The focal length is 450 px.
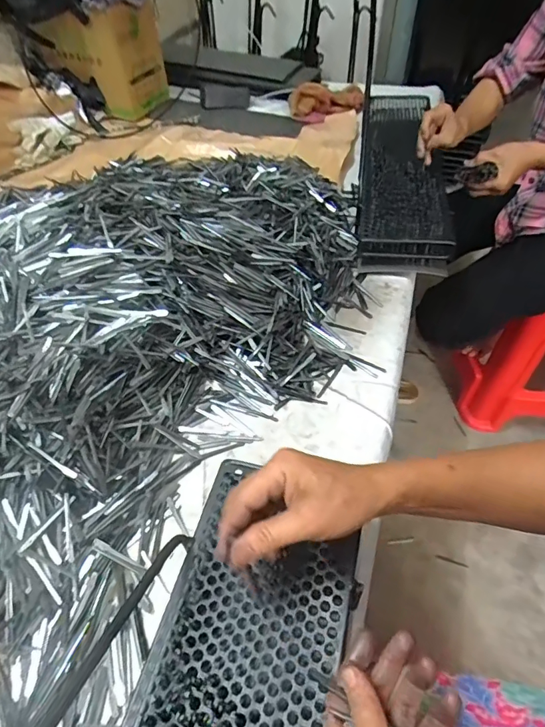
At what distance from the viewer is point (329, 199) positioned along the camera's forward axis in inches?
35.42

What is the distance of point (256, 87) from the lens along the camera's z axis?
49.87 inches

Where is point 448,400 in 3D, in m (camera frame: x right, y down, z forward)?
(0.525, 0.110, 1.356)

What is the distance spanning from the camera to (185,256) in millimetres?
651

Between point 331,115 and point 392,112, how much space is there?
0.151 metres

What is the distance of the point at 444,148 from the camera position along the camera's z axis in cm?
84.8

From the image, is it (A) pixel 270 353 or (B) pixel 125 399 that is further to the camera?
(A) pixel 270 353

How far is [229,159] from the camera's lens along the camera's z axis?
106.3cm

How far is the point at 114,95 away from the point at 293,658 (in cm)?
131.9

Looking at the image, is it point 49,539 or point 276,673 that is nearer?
point 276,673

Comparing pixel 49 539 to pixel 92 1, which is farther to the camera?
pixel 92 1

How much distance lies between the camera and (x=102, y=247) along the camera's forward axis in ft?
2.052

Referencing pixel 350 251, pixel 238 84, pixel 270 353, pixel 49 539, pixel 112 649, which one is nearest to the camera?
pixel 112 649

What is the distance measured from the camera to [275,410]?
23.15 inches

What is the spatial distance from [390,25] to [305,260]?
1.375m

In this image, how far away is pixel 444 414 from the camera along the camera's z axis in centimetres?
131.7

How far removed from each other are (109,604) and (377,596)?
687 millimetres

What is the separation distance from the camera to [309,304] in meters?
0.701

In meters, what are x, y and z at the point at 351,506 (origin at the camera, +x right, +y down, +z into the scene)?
(0.057, 0.103, 0.329)

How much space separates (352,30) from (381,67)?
428 mm

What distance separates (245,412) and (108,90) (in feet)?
3.429

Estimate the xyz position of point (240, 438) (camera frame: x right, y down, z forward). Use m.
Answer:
(-0.040, 0.093, 0.564)

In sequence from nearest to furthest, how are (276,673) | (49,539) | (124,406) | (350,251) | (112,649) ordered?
(276,673) < (112,649) < (49,539) < (124,406) < (350,251)
